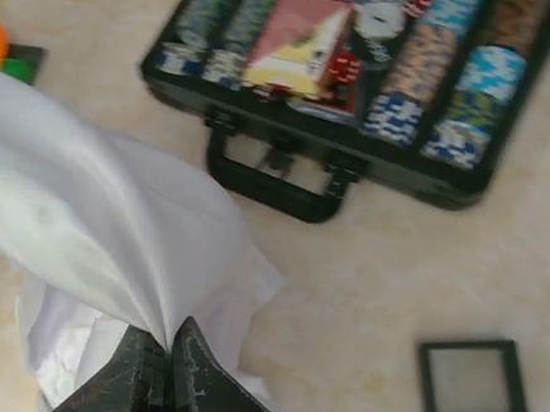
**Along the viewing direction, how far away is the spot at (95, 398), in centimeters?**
8.1 cm

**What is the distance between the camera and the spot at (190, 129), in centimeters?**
56.3 cm

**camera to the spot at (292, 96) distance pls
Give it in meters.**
0.499 m

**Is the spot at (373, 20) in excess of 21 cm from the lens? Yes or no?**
yes

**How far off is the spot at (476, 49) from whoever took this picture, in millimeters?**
489 mm

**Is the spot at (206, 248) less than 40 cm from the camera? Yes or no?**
yes

